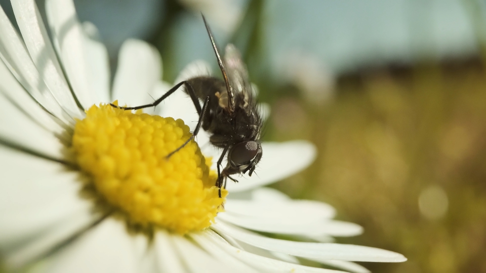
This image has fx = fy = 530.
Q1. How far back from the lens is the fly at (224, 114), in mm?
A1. 33

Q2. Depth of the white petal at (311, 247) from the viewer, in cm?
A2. 2.9

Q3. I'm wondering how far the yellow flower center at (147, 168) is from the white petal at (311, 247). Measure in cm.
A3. 1.0

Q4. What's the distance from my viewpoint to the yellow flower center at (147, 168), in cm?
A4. 2.7

